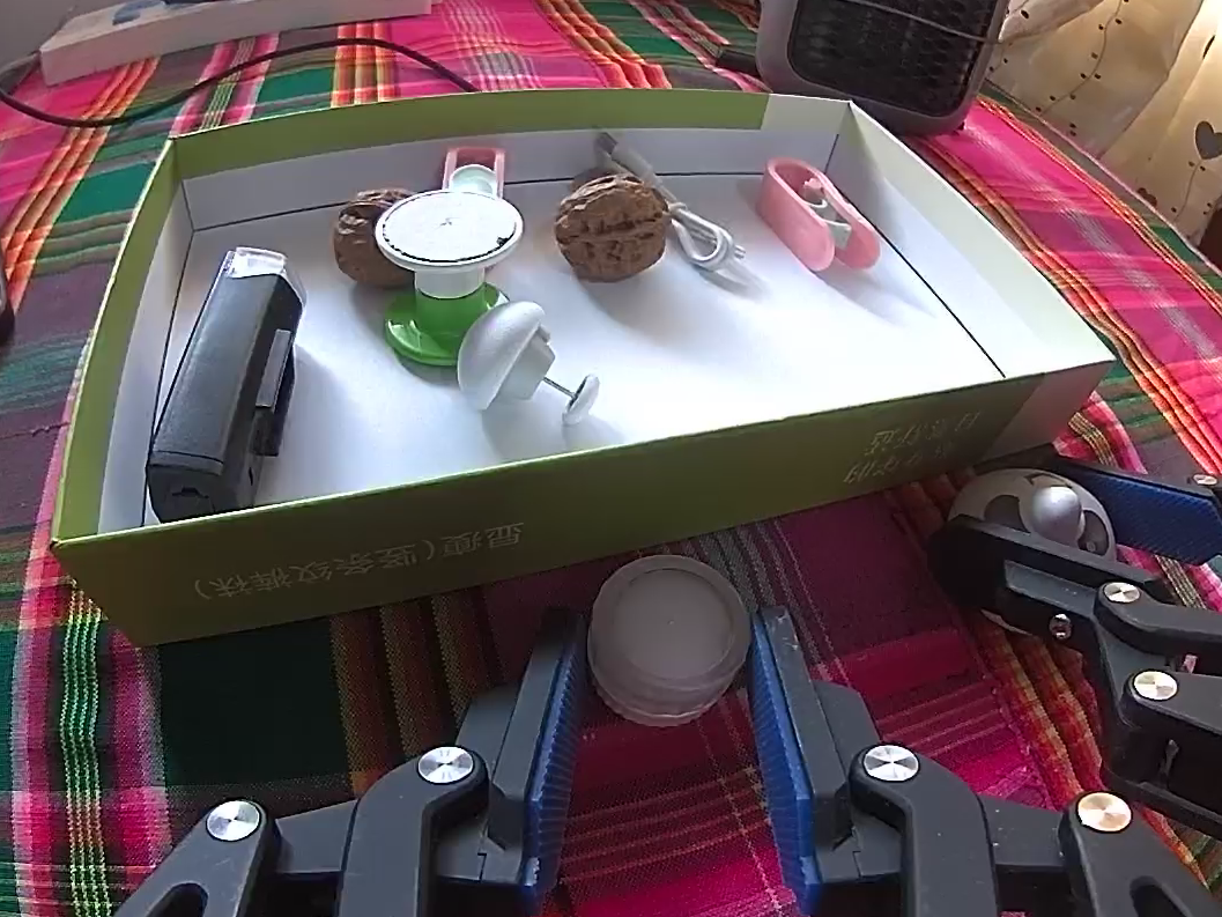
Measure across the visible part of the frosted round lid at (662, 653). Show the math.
Actual span ~ 3.0 cm
Endpoints: (639, 724), (694, 558)
Span in pixels = sqrt((694 - 639)**2 + (724 - 558)**2) = 175 px
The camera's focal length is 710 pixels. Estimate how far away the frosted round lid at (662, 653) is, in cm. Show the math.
Depth = focal length * actual span / span in pixels = 710 * 3.0 / 175 = 12.2 cm
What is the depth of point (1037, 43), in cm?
62.8
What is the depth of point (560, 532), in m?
0.126
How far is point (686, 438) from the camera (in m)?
0.117
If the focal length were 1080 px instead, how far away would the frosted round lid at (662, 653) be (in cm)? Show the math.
Depth = focal length * actual span / span in pixels = 1080 * 3.0 / 175 = 18.5 cm
